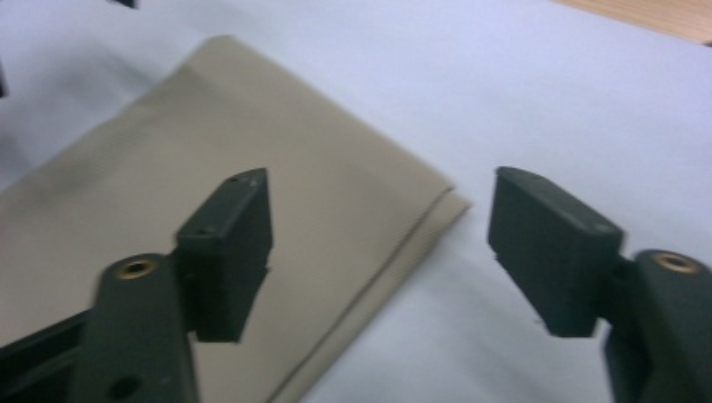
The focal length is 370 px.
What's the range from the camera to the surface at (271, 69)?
about 206 mm

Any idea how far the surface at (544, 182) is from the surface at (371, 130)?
about 97 mm

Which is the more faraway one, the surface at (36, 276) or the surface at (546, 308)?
the surface at (36, 276)

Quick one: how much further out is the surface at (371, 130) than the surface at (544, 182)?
about 83 mm

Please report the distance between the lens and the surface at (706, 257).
about 124 mm

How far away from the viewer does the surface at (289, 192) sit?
about 164 mm

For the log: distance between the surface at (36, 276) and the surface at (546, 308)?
about 210 mm

